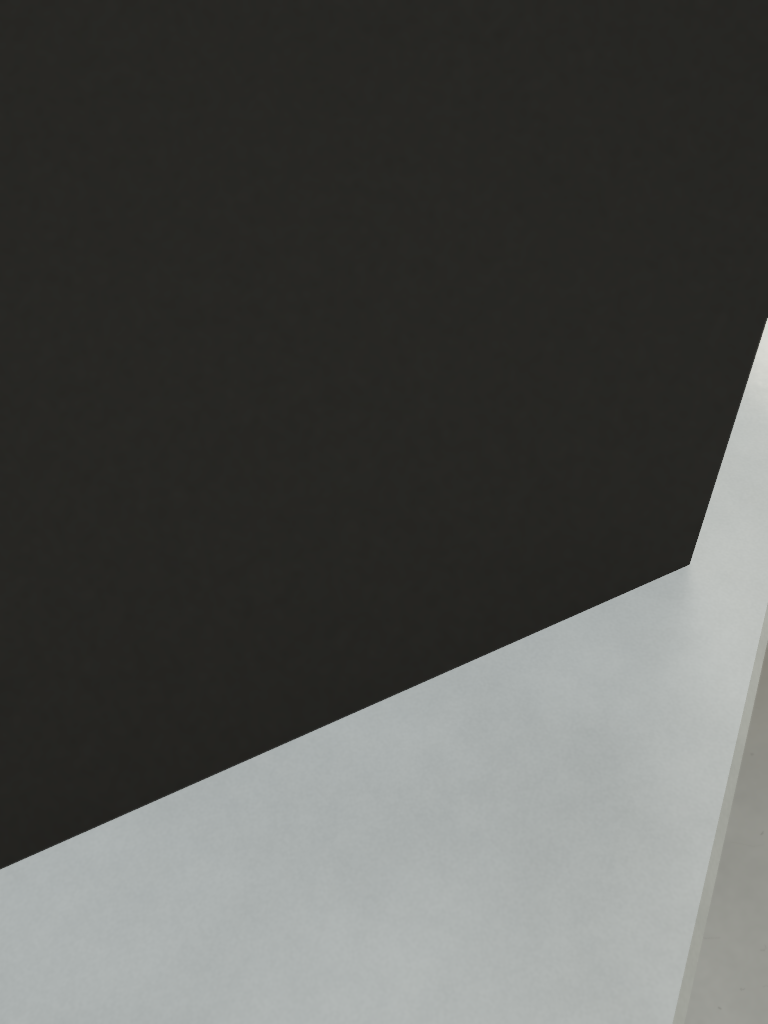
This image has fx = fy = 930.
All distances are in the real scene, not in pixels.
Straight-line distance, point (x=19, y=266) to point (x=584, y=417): 0.102 metres.
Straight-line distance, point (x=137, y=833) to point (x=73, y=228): 0.117 metres.
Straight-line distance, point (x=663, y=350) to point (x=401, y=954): 0.116 metres.
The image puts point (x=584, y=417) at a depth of 0.171 metres.
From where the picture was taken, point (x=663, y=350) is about 0.170 metres away.
